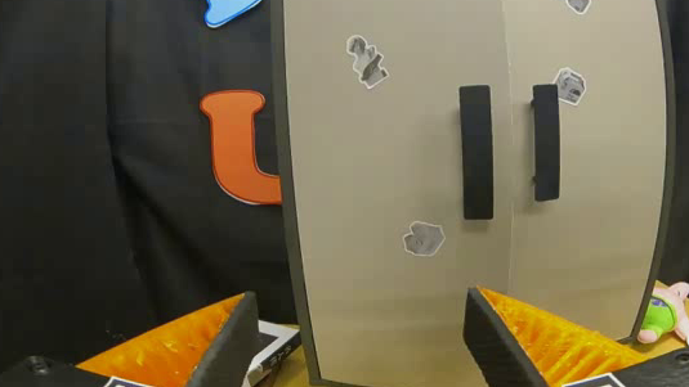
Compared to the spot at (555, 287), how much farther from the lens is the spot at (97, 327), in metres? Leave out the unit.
0.362
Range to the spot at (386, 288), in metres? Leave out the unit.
0.457
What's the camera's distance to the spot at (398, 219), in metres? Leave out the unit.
0.432
